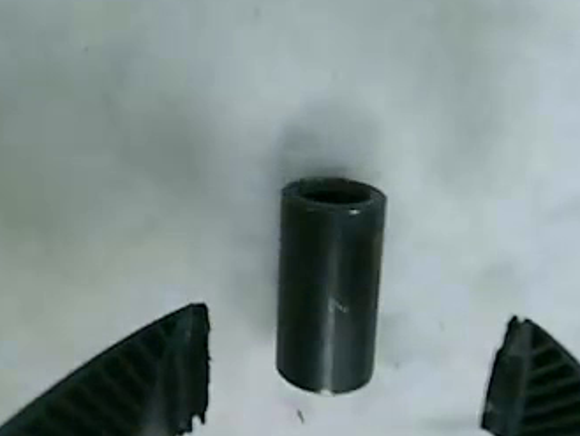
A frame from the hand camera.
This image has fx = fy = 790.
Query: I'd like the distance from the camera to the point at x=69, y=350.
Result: About 15.6 centimeters
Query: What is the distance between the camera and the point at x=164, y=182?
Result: About 14.5 centimeters
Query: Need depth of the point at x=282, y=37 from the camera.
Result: About 13.9 centimeters
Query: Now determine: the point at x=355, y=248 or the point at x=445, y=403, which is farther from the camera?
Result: The point at x=445, y=403
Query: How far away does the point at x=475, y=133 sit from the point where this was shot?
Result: About 14.6 centimeters
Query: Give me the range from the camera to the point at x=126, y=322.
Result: About 15.5 centimeters
